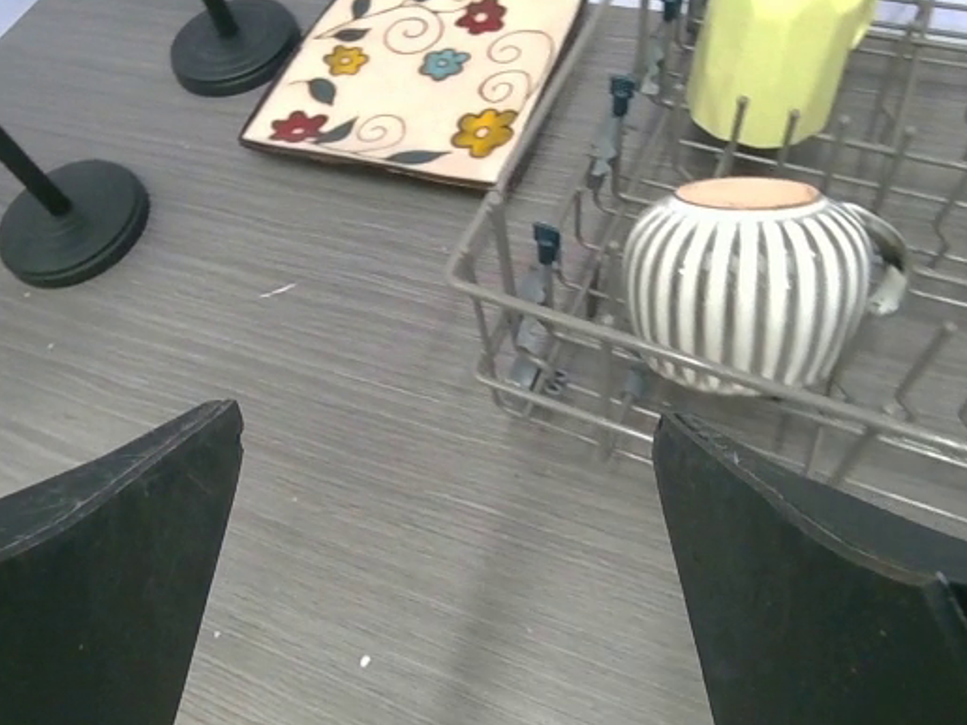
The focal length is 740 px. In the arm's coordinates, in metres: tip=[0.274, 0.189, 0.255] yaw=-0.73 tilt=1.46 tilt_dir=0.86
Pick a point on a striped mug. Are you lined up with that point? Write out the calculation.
Striped mug: at (744, 269)
Going straight down, the gripper lands at: (538, 659)
Gap right in the picture ≈ 0.095 m
Gap up in the picture ≈ 0.111 m
Picture right, in the arm's axes = (cos(yaw), sin(yaw)) = (cos(-0.73), sin(-0.73)) = (0.745, -0.667)
Picture up, in the arm's axes = (-sin(yaw), cos(yaw)) = (0.667, 0.745)
Move = gap right × picture right + gap up × picture up = 0.095 × (0.745, -0.667) + 0.111 × (0.667, 0.745) = (0.145, 0.019) m
New position = tip + move = (0.274, 0.189) + (0.145, 0.019) = (0.419, 0.208) m
Distance to move = √(0.145² + 0.019²) = 0.146 m
Lined up (within 0.02 m)? 0.146 ≥ 0.02, so no
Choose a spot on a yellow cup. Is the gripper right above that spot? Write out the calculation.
Yellow cup: at (789, 10)
Going straight down, the gripper lands at: (538, 659)
Gap right in the picture ≈ 0.150 m
Gap up in the picture ≈ 0.270 m
Picture right, in the arm's axes = (cos(yaw), sin(yaw)) = (cos(-0.73), sin(-0.73)) = (0.745, -0.667)
Picture up, in the arm's axes = (-sin(yaw), cos(yaw)) = (0.667, 0.745)
Move = gap right × picture right + gap up × picture up = 0.150 × (0.745, -0.667) + 0.270 × (0.667, 0.745) = (0.292, 0.101) m
New position = tip + move = (0.274, 0.189) + (0.292, 0.101) = (0.566, 0.290) m
Distance to move = √(0.292² + 0.101²) = 0.309 m
Lined up (within 0.02 m)? 0.309 ≥ 0.02, so no
